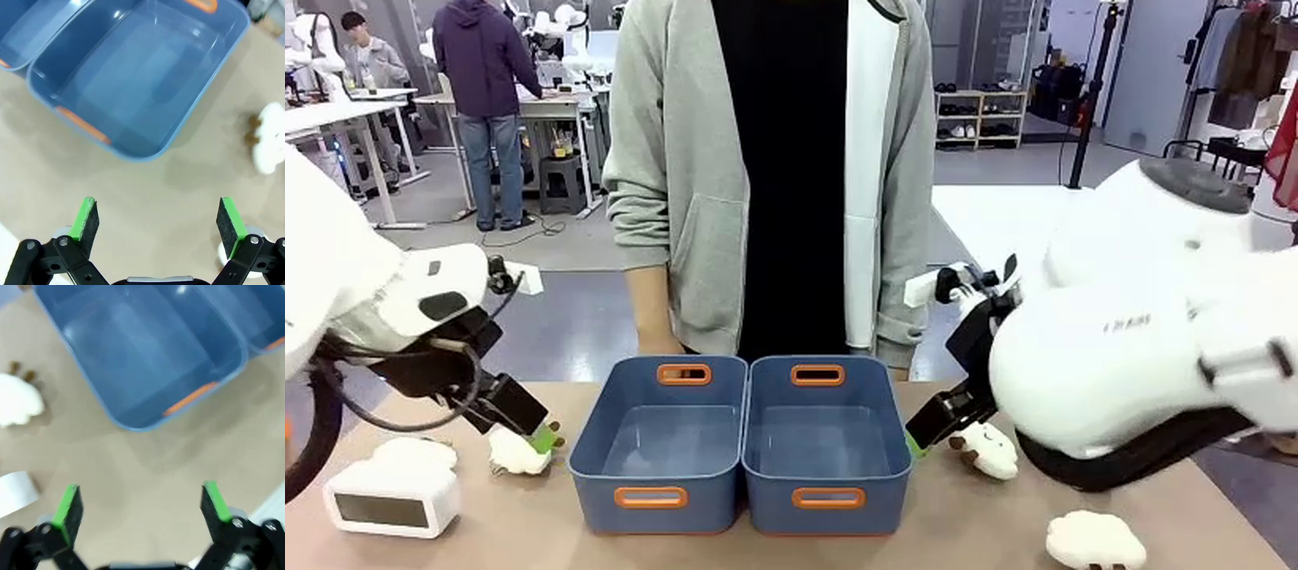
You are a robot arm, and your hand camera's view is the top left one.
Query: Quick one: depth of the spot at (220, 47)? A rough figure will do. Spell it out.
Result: thirty-three centimetres
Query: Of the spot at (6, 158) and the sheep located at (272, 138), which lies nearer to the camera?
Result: the sheep located at (272, 138)
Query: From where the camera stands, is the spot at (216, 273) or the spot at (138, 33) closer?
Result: the spot at (216, 273)
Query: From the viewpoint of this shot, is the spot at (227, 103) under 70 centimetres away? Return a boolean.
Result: true
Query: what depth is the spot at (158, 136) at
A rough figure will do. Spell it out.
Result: thirty-two centimetres
